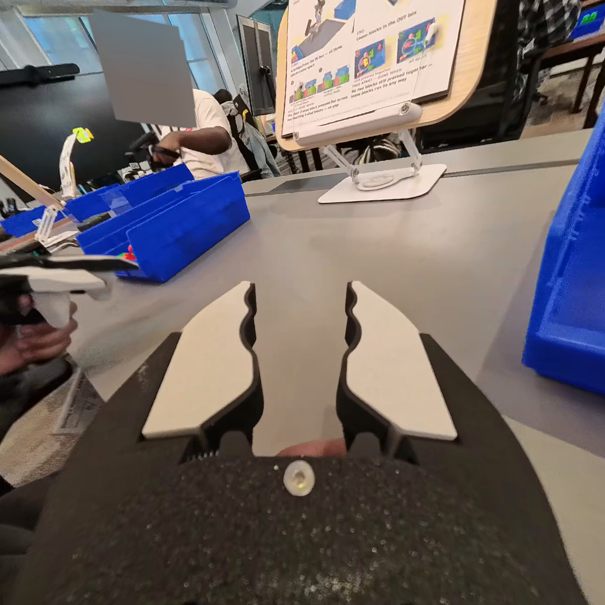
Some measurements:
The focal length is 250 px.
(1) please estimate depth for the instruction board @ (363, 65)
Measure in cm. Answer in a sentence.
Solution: In camera coordinates, the instruction board @ (363, 65) has a depth of 37.6 centimetres.
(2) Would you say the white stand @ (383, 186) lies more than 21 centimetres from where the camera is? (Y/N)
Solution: Y
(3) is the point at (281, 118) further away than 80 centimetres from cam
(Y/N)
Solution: N
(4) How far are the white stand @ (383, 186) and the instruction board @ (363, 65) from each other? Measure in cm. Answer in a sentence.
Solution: Taking depth into account, the white stand @ (383, 186) and the instruction board @ (363, 65) are 18.5 centimetres apart.
